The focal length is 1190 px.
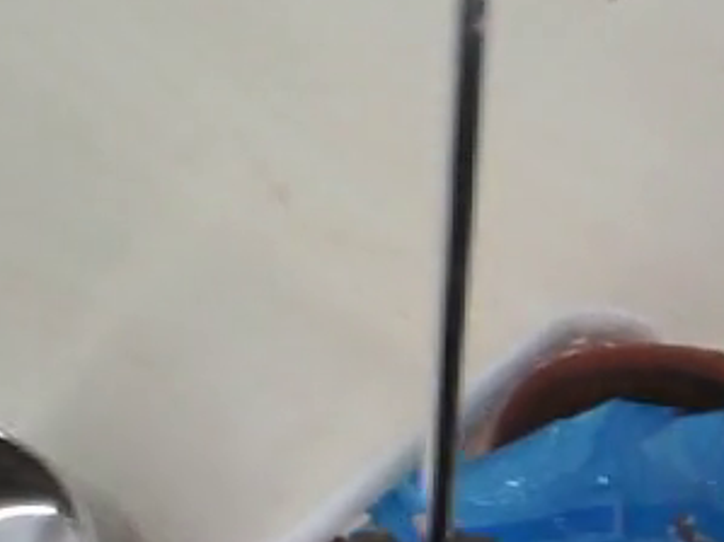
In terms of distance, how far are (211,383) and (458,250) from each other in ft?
0.276

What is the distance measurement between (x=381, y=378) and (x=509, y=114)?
9.4 centimetres

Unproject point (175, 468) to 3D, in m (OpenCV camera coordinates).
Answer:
(-0.053, 0.056, 0.339)

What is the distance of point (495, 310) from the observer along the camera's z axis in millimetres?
357

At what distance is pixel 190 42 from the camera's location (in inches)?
14.89

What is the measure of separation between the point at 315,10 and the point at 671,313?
0.480ft

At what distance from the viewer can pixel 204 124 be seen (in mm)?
370

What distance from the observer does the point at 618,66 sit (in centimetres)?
38.3

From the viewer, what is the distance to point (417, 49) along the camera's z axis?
38.2cm

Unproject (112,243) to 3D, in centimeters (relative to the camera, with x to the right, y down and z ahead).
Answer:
(-7.4, -0.8, 35.7)

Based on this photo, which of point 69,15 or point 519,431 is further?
point 69,15

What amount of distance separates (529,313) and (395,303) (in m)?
0.040

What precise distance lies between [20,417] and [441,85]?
16.2 centimetres

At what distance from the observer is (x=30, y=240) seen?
1.170 feet

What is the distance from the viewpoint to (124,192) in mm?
362

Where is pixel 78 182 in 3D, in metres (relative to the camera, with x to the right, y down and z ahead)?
(-0.085, -0.026, 0.363)

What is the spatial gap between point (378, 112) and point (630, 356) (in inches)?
6.13

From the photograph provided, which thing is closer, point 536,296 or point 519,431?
point 519,431

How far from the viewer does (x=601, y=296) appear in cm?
36.0

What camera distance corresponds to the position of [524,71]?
381mm
